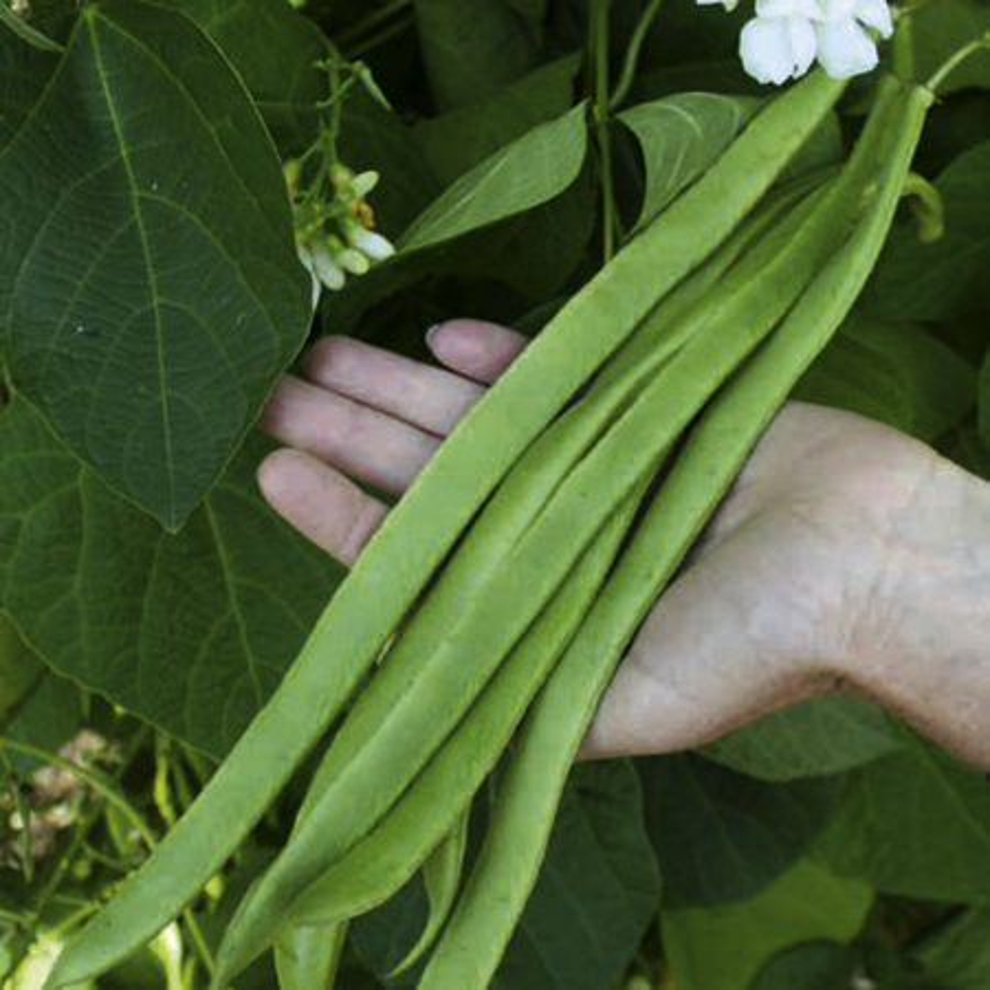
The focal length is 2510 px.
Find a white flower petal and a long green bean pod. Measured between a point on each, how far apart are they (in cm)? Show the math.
White flower petal: at (777, 49), depth ≈ 61.8 cm
Long green bean pod: at (544, 559), depth ≈ 62.1 cm
Offset in the image plane ≈ 13.8 cm
Depth offset = 62.1 - 61.8 = 0.3 cm
Straight-line distance = √(offset in the image plane² + depth offset²) = √(13.8² + 0.3²) = 13.8 cm
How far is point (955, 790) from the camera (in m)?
0.853
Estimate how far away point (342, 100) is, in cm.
67.9
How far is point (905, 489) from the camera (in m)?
0.668
